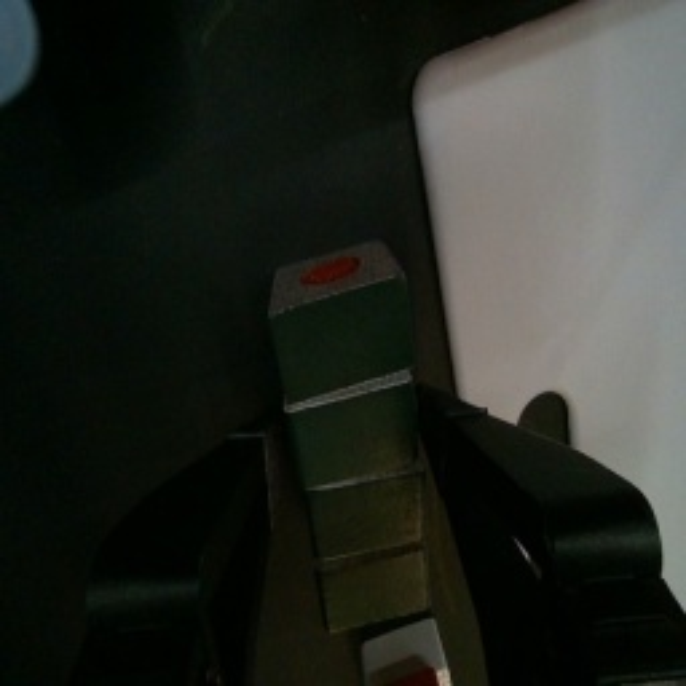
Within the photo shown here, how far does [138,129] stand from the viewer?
0.117 meters

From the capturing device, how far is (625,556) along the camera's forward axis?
0.236 feet

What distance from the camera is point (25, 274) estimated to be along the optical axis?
12.6 centimetres

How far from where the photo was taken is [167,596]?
6.9 cm

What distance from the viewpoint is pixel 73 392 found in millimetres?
137

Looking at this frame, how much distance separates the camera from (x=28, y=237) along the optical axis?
123mm

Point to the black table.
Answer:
(191, 298)

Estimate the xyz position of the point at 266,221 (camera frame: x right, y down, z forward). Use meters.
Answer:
(-0.023, -0.028, 0.126)

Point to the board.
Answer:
(574, 245)

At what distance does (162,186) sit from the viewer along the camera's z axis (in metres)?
0.121

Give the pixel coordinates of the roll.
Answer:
[349,432]

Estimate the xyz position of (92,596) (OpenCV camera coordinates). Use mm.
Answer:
(-42, 31, 69)

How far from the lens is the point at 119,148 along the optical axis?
118 mm

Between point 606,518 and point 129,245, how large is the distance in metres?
0.130
